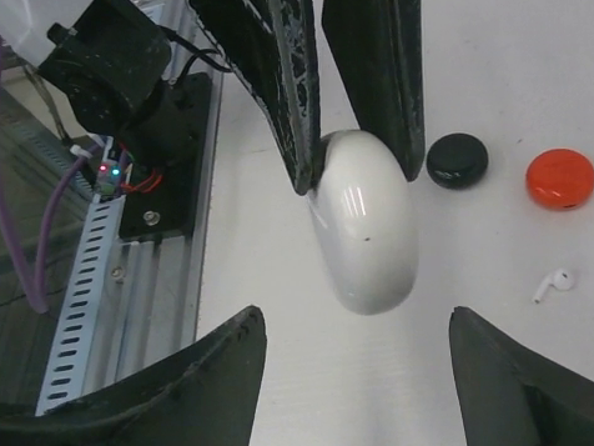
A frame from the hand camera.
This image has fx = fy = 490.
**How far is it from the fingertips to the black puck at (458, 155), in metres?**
It measures 0.262 metres.

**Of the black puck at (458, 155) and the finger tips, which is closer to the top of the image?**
The black puck at (458, 155) is nearer the top of the image than the finger tips.

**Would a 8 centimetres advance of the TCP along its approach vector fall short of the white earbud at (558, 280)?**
Yes.

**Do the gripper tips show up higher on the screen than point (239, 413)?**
Yes.

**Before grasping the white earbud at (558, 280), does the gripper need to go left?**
No.

